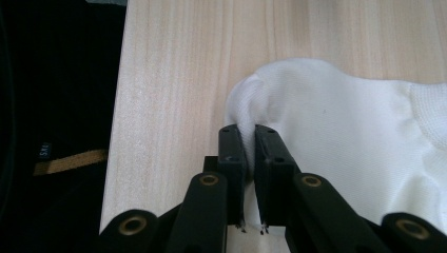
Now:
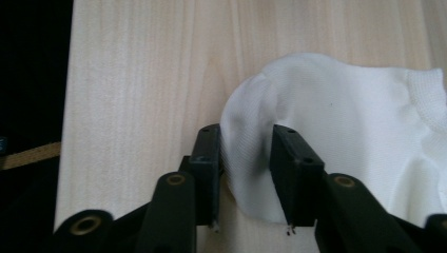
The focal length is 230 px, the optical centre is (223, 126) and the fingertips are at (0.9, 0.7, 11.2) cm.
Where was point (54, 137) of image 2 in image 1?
[92, 145]
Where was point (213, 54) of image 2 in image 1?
[249, 63]
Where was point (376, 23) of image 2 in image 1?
[413, 41]
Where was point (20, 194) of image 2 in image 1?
[60, 196]
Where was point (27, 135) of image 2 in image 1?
[69, 143]
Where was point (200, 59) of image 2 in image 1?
[237, 68]
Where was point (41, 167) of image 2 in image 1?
[78, 173]
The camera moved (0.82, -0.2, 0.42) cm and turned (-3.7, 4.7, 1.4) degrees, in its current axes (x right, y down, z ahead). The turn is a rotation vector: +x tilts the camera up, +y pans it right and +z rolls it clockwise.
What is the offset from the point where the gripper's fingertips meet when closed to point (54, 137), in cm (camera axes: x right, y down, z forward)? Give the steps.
Match in image 1: (92, 145)
Lens distortion: small
With the camera's turn undone = (92, 145) rotated by (3.7, -4.7, -1.4) degrees = (67, 134)
Parallax in x = 67 − 54 = 13 px
Pixels from centre = 67 − 223 = -156 px
Depth = (focal length × move right − pixels from centre × move ahead) ÷ parallax = (230 × 0.82 − (-156) × 0.42) ÷ 13 = (188.6 − (-65.52)) ÷ 13 = 254.12 ÷ 13 = 19.5 cm
Right of the camera ≈ -14.5 cm
Down from the camera ≈ 1.0 cm
From the fingertips = (right, down, depth) − fingertips = (-14.5, 1.0, 19.5) − (0.9, 0.7, 11.2) = (-15.4, 0.3, 8.3) cm
Between the fingers? no
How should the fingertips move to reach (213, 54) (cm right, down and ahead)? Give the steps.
Match in image 1: (249, 63)
Lens distortion: small
With the camera's turn undone = (249, 63) rotated by (3.7, -4.7, -1.4) degrees = (229, 47)
Parallax in x = 229 − 213 = 16 px
Pixels from centre = 229 − 223 = 6 px
Depth = (focal length × move right − pixels from centre × move ahead) ÷ parallax = (230 × 0.82 − 6 × 0.42) ÷ 16 = (188.6 − 2.52) ÷ 16 = 186.08 ÷ 16 = 11.6 cm
Right of the camera = (x − centre x) × depth ÷ focal length = (213 − 223) × 11.6 ÷ 230 = -0.5 cm
Down from the camera = (y − centre y) × depth ÷ focal length = (54 − 126) × 11.6 ÷ 230 = -3.6 cm
From the fingertips = (right, down, depth) − fingertips = (-0.5, -3.6, 11.6) − (0.9, 0.7, 11.2) = (-1.4, -4.3, 0.4) cm
Between the fingers? no
